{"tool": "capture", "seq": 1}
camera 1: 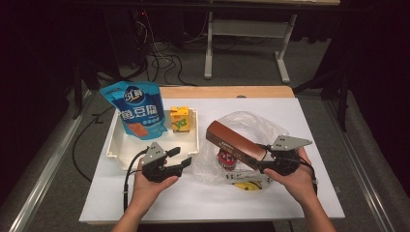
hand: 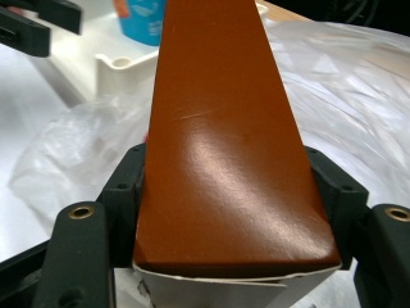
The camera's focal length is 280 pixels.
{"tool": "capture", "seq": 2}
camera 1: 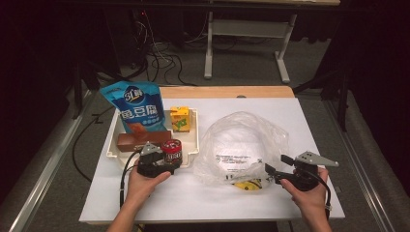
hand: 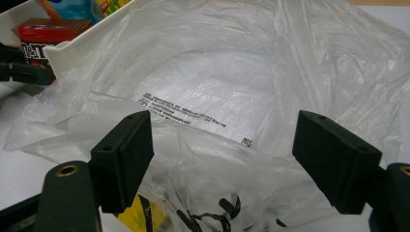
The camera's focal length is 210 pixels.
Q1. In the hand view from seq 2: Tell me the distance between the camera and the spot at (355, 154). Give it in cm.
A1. 6.6

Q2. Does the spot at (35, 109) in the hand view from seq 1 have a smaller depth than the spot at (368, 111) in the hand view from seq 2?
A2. No

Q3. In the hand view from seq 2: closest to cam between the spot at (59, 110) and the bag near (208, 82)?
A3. spot at (59, 110)

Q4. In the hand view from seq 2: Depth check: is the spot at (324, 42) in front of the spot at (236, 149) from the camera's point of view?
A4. No

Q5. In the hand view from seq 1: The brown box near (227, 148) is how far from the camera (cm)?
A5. 9.3

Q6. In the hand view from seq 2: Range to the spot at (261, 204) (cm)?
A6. 13.8

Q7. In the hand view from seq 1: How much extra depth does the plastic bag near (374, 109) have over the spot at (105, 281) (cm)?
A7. 18.6

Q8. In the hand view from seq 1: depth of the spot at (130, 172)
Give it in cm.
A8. 8.3

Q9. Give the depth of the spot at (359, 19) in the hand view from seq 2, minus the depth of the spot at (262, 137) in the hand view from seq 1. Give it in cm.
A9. 5.7

